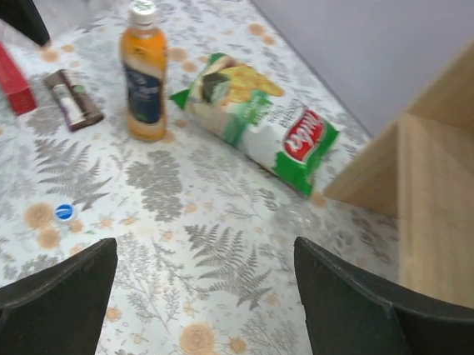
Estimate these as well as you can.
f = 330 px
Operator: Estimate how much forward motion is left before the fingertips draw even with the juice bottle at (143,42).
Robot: 12.7 inches
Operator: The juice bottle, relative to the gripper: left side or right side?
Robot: Left
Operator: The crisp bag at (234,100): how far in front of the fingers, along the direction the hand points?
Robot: 14.0 inches
